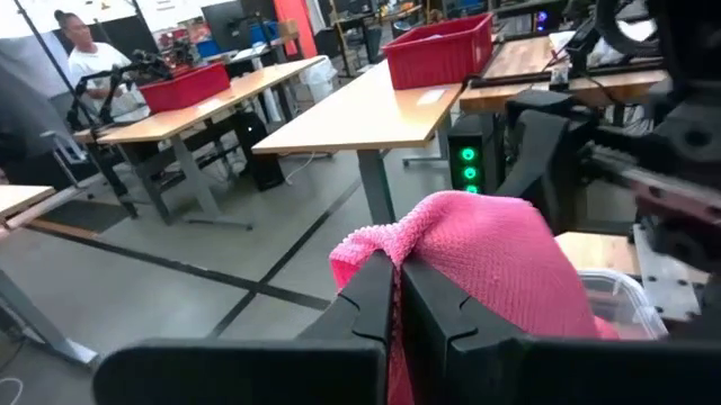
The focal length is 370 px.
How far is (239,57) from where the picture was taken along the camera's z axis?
3.78 meters

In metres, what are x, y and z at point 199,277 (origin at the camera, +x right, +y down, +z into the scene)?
(-1.041, 0.458, 2.323)

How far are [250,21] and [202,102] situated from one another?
1912mm

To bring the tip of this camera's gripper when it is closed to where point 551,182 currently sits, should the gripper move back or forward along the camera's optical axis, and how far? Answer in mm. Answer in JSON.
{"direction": "forward", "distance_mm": 46}

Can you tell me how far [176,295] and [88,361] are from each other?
1.744 ft

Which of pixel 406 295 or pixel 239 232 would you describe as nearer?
pixel 406 295

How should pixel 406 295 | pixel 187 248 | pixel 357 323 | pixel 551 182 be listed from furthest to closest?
pixel 187 248 → pixel 551 182 → pixel 406 295 → pixel 357 323

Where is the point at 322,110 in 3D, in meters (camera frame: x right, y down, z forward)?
(-0.200, -0.474, 1.823)

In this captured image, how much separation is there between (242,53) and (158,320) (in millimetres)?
3032

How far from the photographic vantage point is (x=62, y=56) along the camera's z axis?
3.21m

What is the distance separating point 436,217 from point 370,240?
0.074ft

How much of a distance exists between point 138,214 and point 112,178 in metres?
0.45

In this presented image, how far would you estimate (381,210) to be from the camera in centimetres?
175.6

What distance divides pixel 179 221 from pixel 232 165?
97.9cm

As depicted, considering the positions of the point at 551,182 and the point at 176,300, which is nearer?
the point at 551,182

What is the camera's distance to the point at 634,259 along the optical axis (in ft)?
1.74

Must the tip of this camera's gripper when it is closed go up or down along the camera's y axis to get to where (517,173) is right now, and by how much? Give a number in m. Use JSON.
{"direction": "up", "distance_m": 0.033}

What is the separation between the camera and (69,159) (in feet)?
12.40

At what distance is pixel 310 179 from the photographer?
3.34 m

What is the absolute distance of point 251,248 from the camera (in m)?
2.51

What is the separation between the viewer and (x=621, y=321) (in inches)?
13.34

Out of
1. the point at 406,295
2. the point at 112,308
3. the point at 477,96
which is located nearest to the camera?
the point at 406,295

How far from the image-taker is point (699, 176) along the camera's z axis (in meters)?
0.13

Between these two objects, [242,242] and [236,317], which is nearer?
[236,317]

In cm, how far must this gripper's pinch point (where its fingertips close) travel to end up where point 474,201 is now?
3.4

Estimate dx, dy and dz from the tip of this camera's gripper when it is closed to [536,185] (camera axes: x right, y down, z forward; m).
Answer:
(0.064, -0.028, 0.045)

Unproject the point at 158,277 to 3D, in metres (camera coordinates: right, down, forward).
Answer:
(-1.371, 0.481, 2.429)
